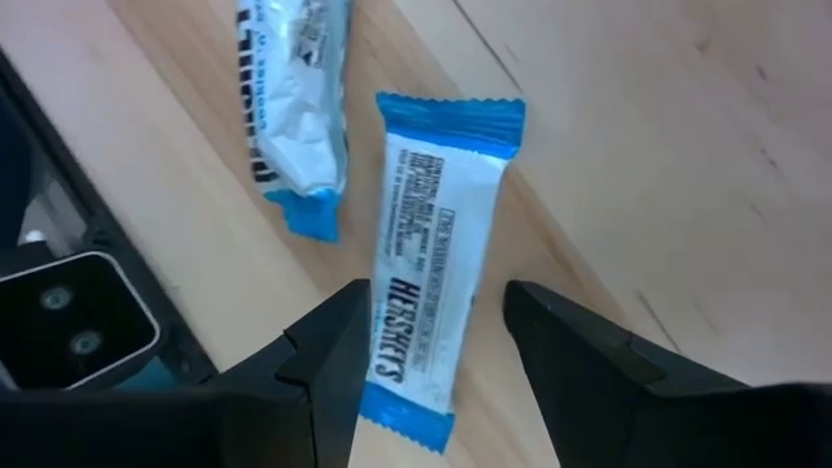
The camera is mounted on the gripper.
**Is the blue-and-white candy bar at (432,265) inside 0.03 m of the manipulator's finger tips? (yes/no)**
yes

